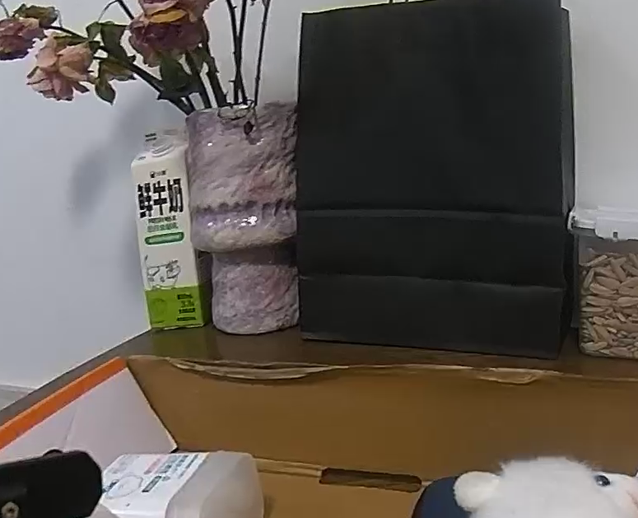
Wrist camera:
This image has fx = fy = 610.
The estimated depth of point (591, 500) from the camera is 153mm.
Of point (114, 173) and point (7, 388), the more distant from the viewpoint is point (7, 388).
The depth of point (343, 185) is 571mm.
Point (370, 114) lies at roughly 550mm from the camera.
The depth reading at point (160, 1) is 514mm.
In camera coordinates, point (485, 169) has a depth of 505mm.
